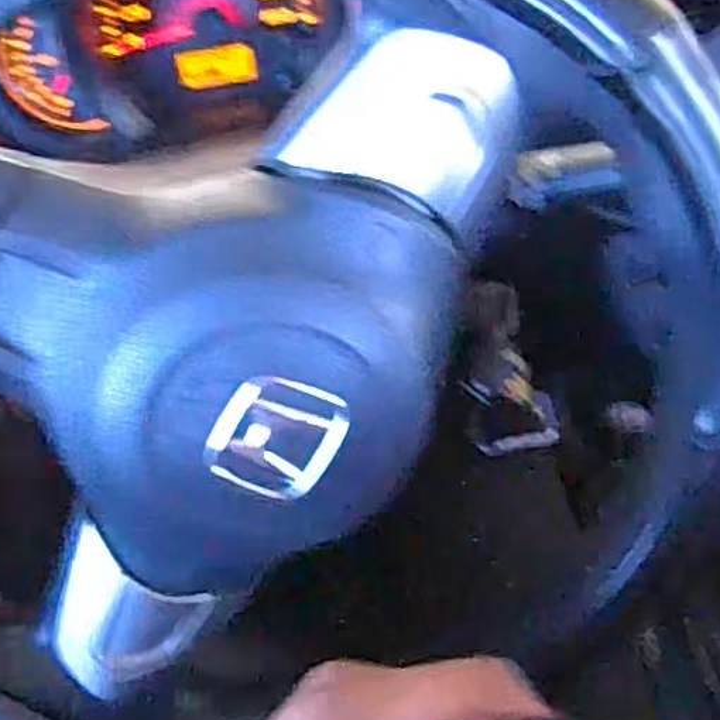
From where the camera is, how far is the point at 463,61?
257 mm

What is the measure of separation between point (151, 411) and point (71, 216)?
71mm

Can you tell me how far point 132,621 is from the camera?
34.3cm

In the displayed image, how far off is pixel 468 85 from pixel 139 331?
137 mm

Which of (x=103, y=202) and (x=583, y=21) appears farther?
(x=103, y=202)

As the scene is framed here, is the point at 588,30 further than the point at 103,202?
No

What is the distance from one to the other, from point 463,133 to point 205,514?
0.565 ft

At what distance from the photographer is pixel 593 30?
0.245m

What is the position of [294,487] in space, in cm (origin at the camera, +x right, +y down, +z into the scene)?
(-2.5, 4.7, 30.6)

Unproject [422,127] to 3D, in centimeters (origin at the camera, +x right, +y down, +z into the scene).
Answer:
(2.0, -7.7, 27.1)

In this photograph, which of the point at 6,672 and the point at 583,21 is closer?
the point at 583,21

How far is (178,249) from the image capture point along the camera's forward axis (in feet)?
0.938

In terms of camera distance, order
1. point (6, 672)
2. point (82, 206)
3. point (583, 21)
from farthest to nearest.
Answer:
point (6, 672), point (82, 206), point (583, 21)

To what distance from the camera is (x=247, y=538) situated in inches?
13.17

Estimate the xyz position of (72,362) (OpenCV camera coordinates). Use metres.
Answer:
(-0.100, 0.000, 0.285)

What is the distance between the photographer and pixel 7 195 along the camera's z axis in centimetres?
27.0

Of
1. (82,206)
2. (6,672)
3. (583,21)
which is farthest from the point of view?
(6,672)

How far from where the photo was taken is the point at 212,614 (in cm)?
35.8

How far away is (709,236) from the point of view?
0.917ft

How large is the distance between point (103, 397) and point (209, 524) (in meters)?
0.072

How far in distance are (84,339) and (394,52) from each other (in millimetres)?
141

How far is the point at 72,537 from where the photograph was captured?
1.116ft
